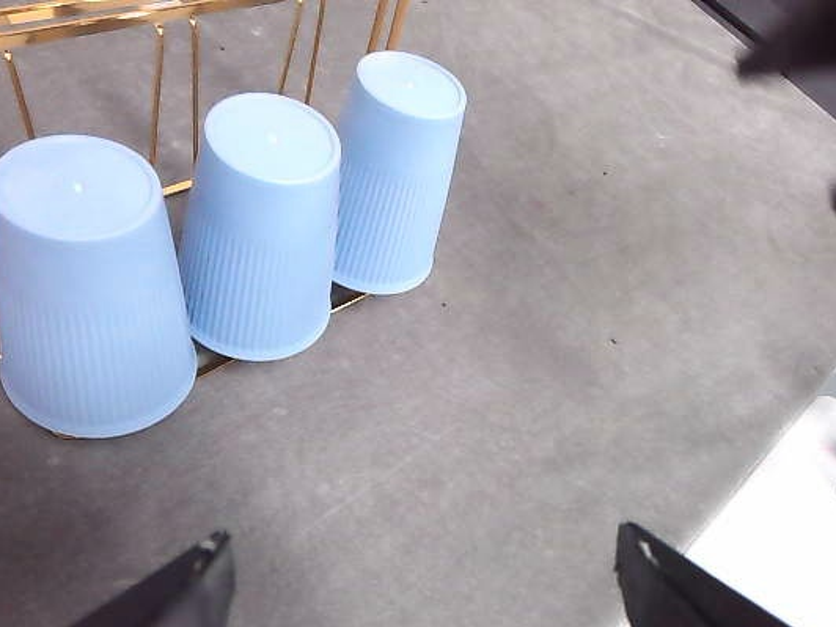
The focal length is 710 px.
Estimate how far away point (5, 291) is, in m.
0.268
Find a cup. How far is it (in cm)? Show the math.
Pixel: (91, 318)
Edge pixels: (80, 135), (103, 436)
Apparent span = sqrt((103 - 80)^2 + (436 - 135)^2) = 302 px
True span ≈ 12.5 cm
Depth = focal length * true span / apparent span = 710 * 12.5 / 302 = 29.4 cm
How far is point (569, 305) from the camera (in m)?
0.522
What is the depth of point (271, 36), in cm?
58.2
